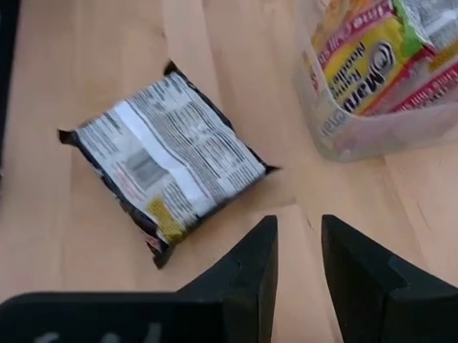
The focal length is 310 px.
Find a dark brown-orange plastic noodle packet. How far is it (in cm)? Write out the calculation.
Position in the image: (162, 148)
Endpoints: (118, 103), (213, 213)
Apparent size = √((213 − 118)² + (213 − 103)²) = 145 px
Physical size ≈ 11.3 cm
Distance from the camera = focal length × physical size / apparent size = 310 × 11.3 / 145 = 24.2 cm
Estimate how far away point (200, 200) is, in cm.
22.3
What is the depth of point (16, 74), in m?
0.298
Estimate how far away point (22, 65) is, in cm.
30.3
